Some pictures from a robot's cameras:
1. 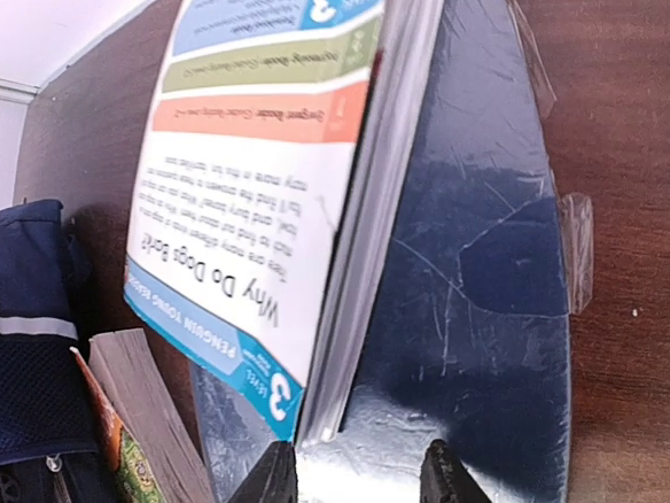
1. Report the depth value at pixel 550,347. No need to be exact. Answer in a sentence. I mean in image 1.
The depth is 83 millimeters.
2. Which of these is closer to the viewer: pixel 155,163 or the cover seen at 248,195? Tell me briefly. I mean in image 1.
The cover seen at 248,195, it seems.
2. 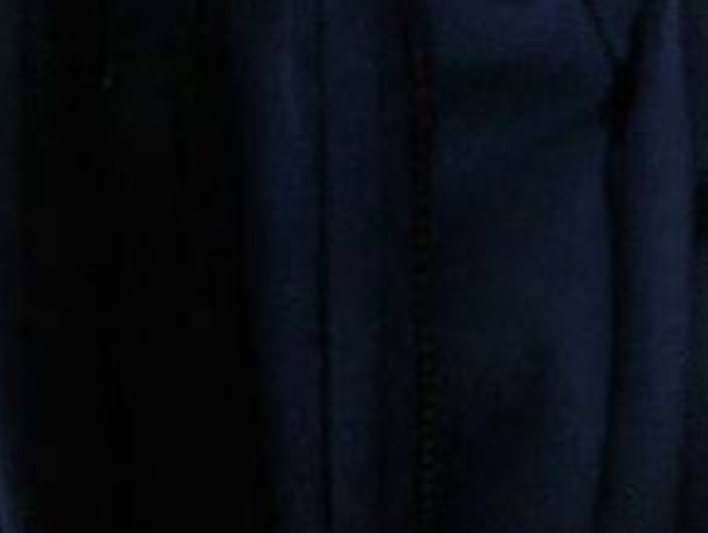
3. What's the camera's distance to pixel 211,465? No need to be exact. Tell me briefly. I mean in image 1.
Somewhere near 154 millimeters.
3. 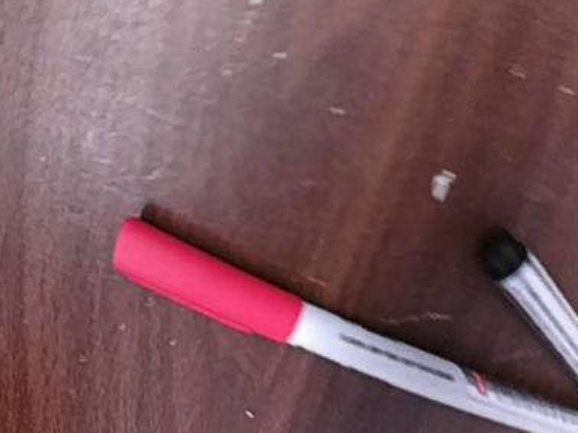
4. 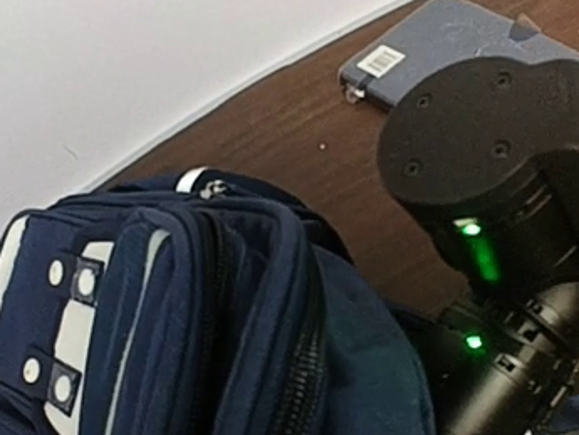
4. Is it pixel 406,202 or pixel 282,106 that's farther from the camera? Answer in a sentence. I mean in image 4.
Pixel 282,106 lies farther out.
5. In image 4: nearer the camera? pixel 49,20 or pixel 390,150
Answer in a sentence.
Pixel 390,150 is the nearer one.
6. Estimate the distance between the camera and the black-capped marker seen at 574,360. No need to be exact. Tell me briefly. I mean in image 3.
Around 112 millimeters.
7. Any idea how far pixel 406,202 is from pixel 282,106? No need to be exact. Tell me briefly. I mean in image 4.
~429 millimeters
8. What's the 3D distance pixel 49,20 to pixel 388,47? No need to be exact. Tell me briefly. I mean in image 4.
Roughly 322 millimeters.
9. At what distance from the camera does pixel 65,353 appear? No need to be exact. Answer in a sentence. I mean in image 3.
Pixel 65,353 sits about 124 millimeters away.
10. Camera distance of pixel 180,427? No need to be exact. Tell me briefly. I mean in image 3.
Roughly 132 millimeters from the viewpoint.
